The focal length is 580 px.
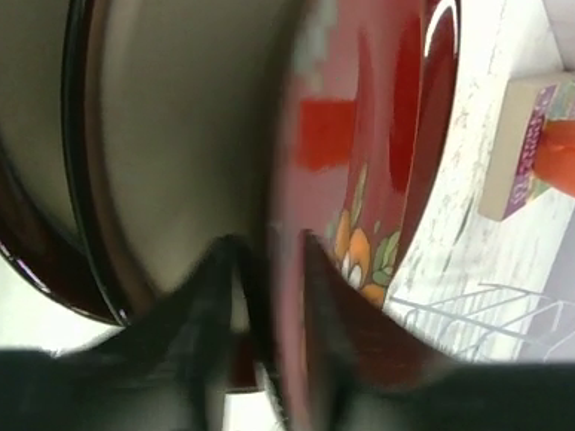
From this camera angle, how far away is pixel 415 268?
18.80 inches

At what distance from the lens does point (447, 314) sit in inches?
23.09

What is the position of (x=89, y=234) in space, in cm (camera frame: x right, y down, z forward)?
(-4.4, 0.4, 13.0)

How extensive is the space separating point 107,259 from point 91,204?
0.59 inches

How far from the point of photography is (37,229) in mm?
132

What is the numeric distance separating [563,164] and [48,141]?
52.5cm

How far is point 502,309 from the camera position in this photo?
30.64 inches

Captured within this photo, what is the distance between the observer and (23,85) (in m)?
0.122

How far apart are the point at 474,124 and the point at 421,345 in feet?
1.416

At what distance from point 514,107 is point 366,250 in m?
0.358

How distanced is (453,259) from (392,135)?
1.160 feet

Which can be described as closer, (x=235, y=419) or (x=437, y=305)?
(x=235, y=419)

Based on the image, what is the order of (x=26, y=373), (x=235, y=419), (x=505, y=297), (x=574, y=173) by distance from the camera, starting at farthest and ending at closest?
(x=505, y=297) > (x=574, y=173) > (x=235, y=419) > (x=26, y=373)

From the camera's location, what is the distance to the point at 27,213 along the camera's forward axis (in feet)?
0.425

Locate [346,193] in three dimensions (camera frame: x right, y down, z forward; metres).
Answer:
(0.019, -0.007, 0.193)

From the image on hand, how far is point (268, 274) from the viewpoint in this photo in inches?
5.18

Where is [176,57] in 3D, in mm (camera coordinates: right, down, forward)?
(-28, -40, 142)

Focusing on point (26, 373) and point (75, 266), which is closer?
point (26, 373)

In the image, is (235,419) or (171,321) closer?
(171,321)

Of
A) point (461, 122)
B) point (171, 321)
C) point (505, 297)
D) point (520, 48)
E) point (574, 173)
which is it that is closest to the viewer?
point (171, 321)

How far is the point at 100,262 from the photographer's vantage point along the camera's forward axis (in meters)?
0.134

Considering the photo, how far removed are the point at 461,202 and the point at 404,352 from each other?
46.0 cm

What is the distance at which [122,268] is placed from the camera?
14.1 cm
